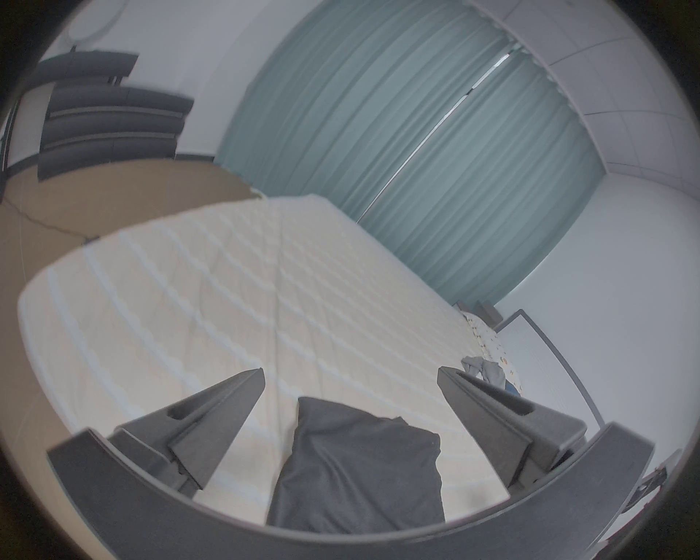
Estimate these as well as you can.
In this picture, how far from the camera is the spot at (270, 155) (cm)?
About 142.7 centimeters.
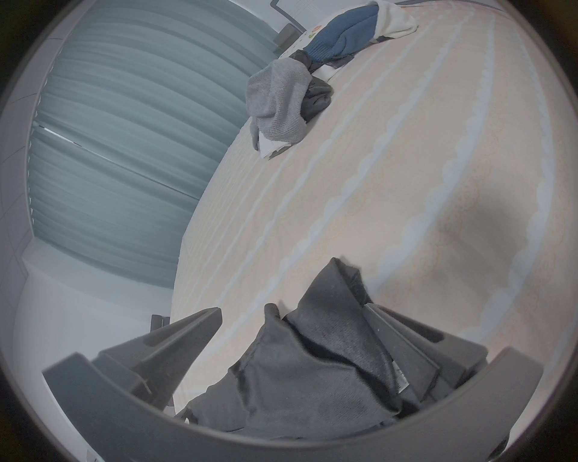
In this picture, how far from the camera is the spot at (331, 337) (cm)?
About 9.7 centimeters.
